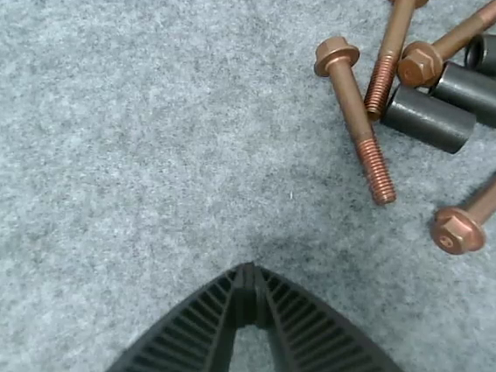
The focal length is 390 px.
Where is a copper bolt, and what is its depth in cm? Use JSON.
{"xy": [337, 56], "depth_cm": 17.1}
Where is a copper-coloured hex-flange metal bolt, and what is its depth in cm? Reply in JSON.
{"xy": [421, 66], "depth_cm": 16.9}
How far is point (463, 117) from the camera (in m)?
0.161
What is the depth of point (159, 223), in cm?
16.2
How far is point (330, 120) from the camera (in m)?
0.177
